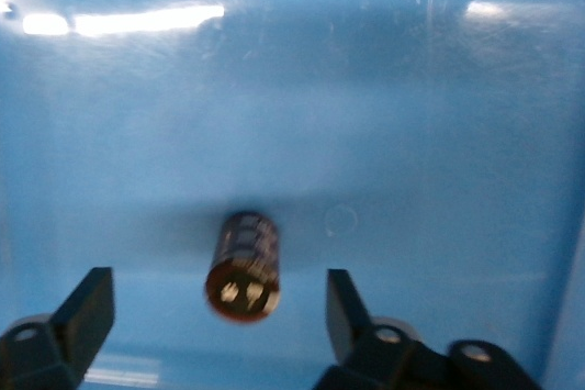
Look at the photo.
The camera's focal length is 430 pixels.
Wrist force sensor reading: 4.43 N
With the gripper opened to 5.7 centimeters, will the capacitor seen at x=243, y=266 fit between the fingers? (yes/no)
Yes.

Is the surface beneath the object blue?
Yes, the surface is blue.

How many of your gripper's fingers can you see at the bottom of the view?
Two fingers

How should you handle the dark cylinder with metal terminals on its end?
Grip it gently around its sides and avoid touching or bending the metal terminals.

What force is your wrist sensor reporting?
4.43 N

